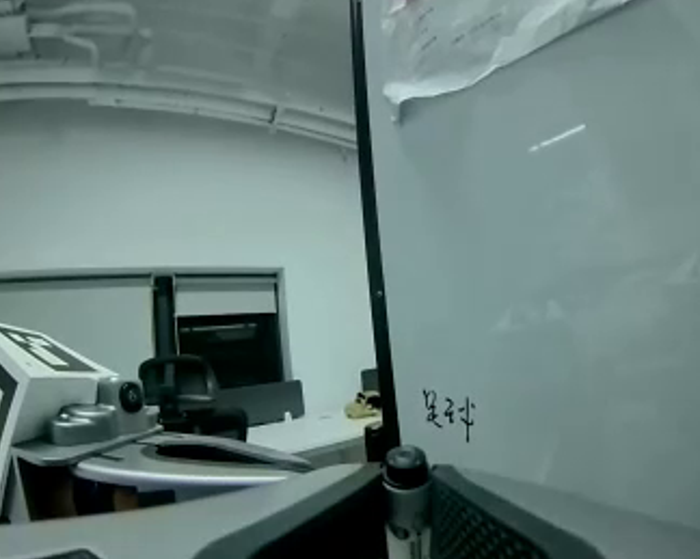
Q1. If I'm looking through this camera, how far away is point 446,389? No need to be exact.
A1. 21cm

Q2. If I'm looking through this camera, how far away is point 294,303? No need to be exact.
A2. 241cm

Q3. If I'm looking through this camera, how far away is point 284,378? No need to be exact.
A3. 230cm

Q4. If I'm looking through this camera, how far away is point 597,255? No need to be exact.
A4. 12cm

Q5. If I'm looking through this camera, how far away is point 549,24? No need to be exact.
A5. 14cm

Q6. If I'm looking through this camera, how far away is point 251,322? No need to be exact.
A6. 235cm

